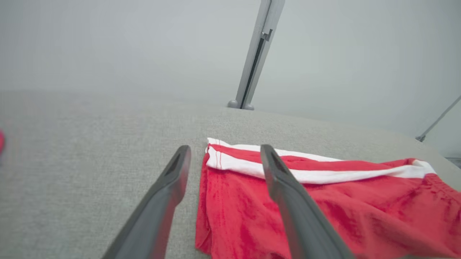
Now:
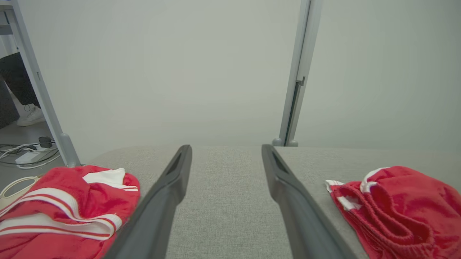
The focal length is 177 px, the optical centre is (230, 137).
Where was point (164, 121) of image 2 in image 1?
[90, 61]
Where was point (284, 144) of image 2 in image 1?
[240, 107]
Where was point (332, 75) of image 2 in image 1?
[301, 34]
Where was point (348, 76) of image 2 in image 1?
[317, 39]
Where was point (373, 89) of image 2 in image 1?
[338, 58]
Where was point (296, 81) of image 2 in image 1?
[262, 34]
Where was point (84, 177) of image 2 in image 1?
out of view
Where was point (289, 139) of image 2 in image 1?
[246, 102]
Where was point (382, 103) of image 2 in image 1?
[342, 75]
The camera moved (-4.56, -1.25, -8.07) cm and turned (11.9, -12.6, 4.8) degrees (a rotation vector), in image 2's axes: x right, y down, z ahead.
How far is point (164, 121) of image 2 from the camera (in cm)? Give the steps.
Match in image 1: (90, 61)
Lens distortion: too large to triangulate
Depth by eye ≈ 75.5 cm
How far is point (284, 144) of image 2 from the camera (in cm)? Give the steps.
Match in image 1: (240, 107)
Lens distortion: small
Corrected for the turn = (240, 107) rotated by (-11.9, 12.6, -4.8) degrees = (279, 141)
Disparity in x = 279 - 284 = -5 px, too small to triangulate
Depth by eye ≈ 81.2 cm
